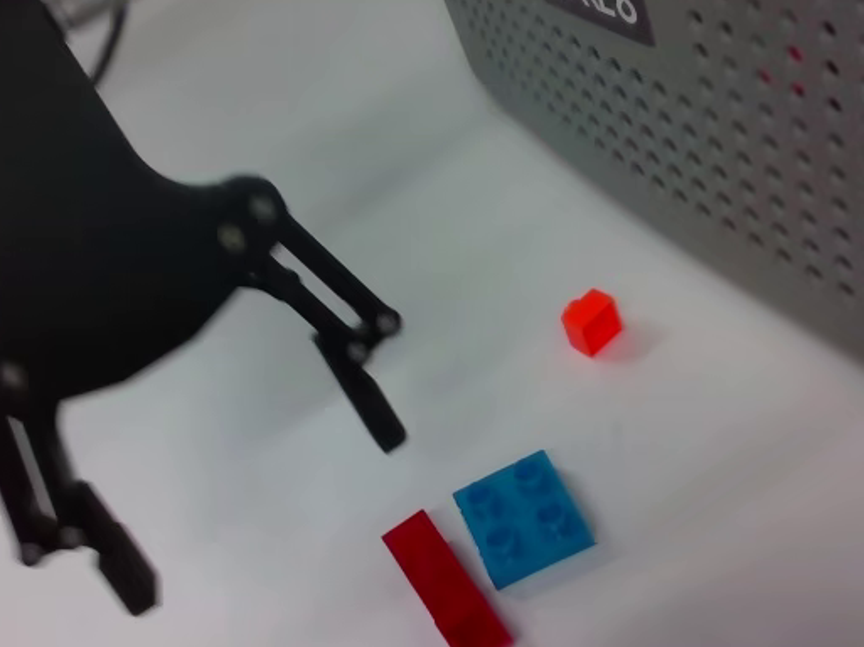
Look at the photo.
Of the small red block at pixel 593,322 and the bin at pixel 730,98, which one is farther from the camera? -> the small red block
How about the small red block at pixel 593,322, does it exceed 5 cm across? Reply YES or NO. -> NO
